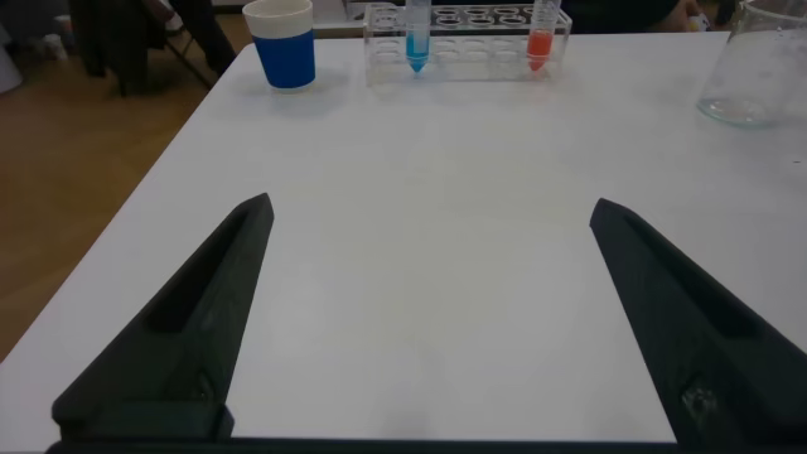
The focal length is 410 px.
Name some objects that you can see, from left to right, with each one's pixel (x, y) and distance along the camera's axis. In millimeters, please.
- blue and white cup: [281, 30], 436 mm
- tube with blue liquid: [412, 19], 457 mm
- clear plastic tube rack: [484, 42], 577 mm
- tube with red liquid: [550, 18], 458 mm
- clear glass beaker: [762, 64], 377 mm

